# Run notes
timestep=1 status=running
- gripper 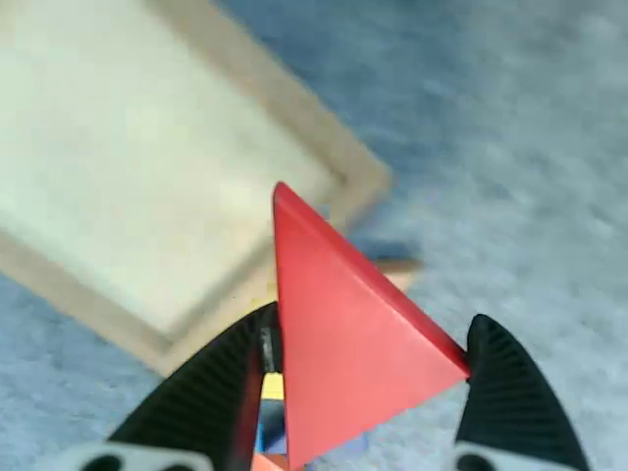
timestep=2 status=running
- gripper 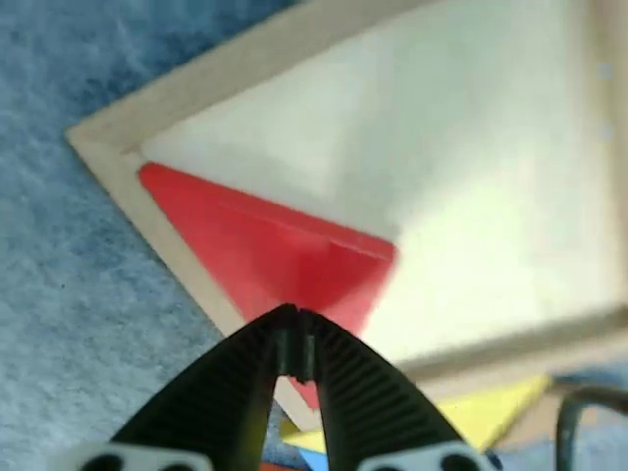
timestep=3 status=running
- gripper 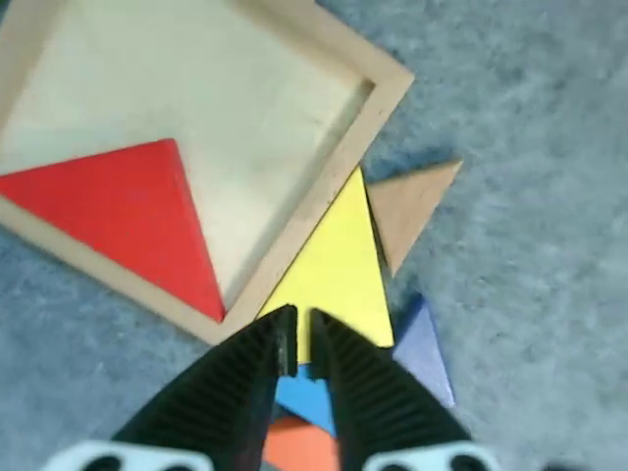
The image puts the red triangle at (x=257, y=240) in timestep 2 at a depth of 11.4 cm.
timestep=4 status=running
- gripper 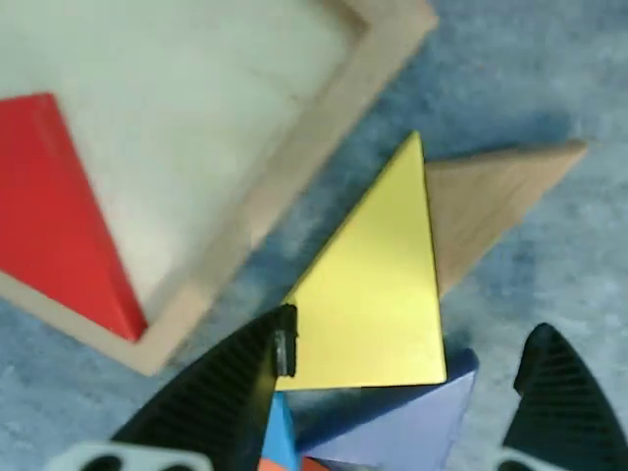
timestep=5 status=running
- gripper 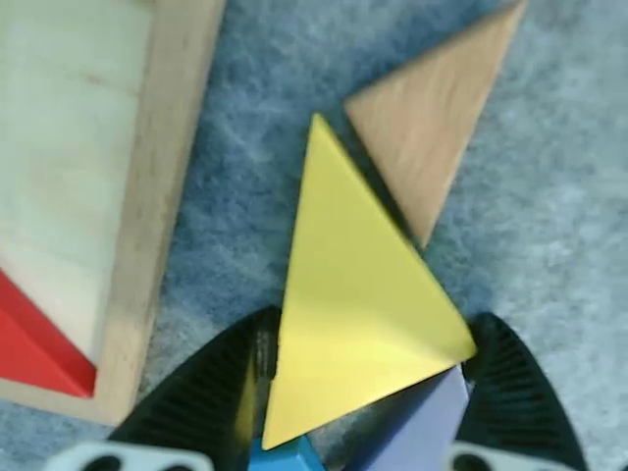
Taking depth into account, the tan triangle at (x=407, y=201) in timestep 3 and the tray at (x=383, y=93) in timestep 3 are 3.8 cm apart.
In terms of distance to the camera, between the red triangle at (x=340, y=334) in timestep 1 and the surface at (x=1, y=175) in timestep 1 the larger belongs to the surface at (x=1, y=175) in timestep 1.
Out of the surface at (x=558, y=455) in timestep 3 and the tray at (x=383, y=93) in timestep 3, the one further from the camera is the surface at (x=558, y=455) in timestep 3.
